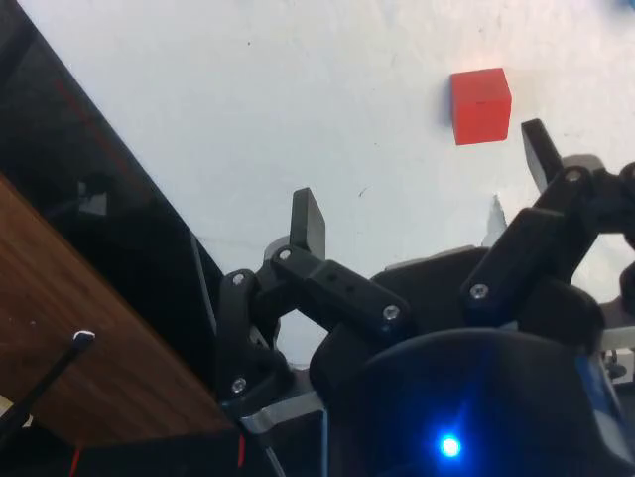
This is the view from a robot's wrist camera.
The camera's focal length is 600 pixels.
What is the distance between the camera and the red block @ x=481, y=96 (centimeters)? Reply in plain English.
Answer: 55.7 centimetres from the camera.
What width must the gripper clear to close on the red block @ x=481, y=96 (centimeters)? Reply in plain English.
Answer: I'd put it at 5.1 centimetres.
